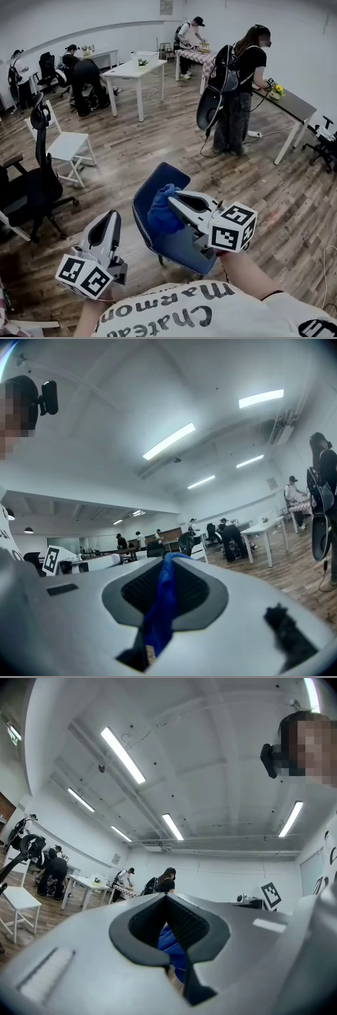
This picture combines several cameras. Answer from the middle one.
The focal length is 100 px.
The depth of the spot at (176, 448) is 286 cm.
Measured point to point, the spot at (176, 448) and the spot at (198, 506) are 336 cm apart.
A straight line from the spot at (94, 486) to the spot at (252, 508) would be 612 cm long.
The camera is separated from the spot at (244, 556) by 203 cm.
